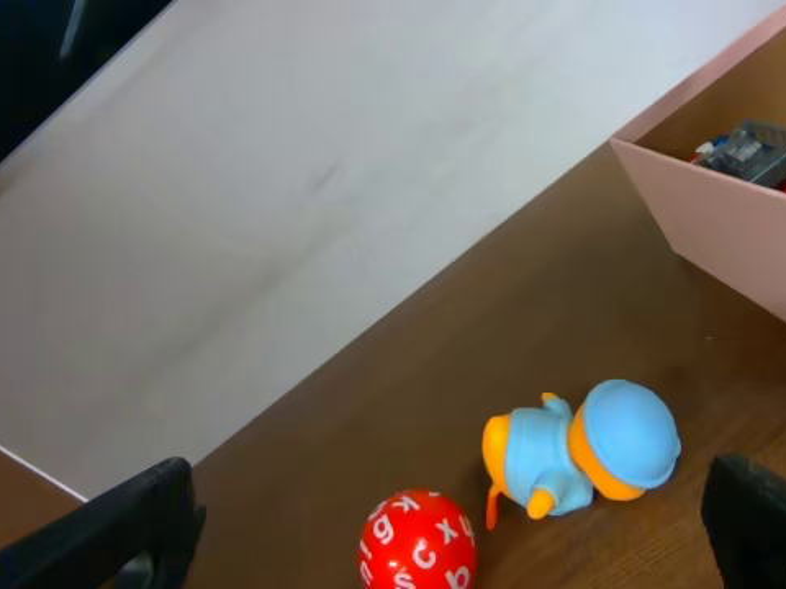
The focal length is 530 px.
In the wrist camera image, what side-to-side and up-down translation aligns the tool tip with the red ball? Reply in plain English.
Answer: 19 millimeters left and 153 millimeters down in the gripper's own frame.
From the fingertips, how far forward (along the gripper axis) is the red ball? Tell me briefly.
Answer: Still 114 millimeters.
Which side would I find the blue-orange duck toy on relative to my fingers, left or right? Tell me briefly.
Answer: Right, I think.
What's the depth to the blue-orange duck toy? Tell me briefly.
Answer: Roughly 276 millimeters.
